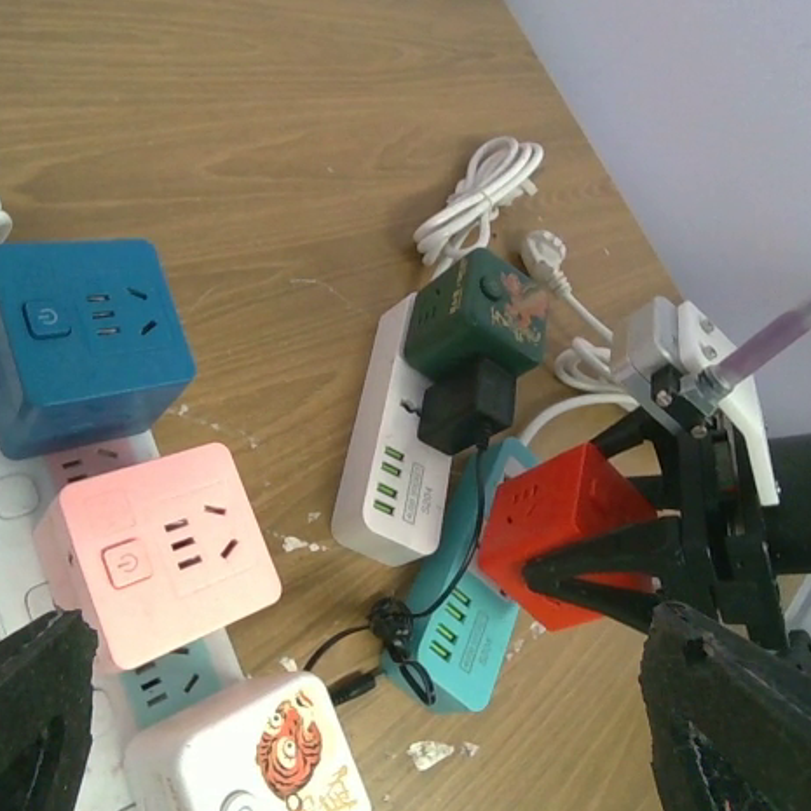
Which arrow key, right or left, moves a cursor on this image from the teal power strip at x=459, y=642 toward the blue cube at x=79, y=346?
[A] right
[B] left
B

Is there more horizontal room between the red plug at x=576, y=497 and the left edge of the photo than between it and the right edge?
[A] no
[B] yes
B

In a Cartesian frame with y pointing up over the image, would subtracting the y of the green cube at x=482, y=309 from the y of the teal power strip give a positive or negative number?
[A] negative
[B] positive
A

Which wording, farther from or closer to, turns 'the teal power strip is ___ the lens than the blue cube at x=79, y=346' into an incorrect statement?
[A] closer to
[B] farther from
A

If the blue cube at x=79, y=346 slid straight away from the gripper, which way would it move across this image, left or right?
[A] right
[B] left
B

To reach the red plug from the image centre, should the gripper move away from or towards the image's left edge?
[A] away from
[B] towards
A

